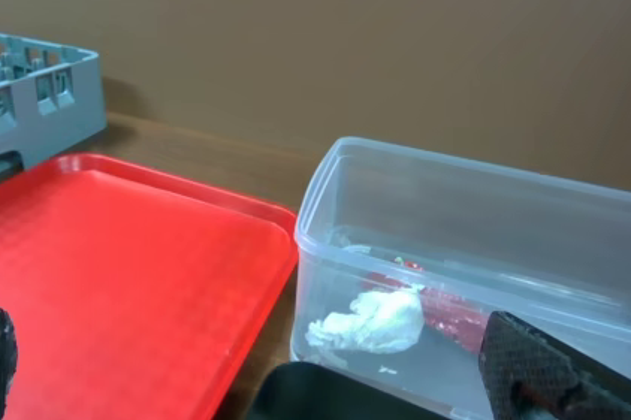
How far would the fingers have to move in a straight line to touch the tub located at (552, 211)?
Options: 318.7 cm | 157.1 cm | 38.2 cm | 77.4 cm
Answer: 38.2 cm
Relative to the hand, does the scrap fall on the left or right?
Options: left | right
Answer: right
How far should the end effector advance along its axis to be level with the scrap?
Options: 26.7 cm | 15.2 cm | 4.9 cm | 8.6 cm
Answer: 15.2 cm
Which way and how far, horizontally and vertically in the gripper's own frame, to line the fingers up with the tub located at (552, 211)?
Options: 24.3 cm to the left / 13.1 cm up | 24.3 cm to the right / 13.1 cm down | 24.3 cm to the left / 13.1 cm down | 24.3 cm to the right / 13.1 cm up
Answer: 24.3 cm to the right / 13.1 cm down
